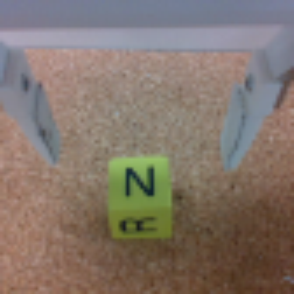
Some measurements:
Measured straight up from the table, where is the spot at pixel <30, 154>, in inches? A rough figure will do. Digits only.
0
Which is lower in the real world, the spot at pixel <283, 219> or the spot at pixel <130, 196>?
spot at pixel <283, 219>
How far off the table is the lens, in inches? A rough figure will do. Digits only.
8
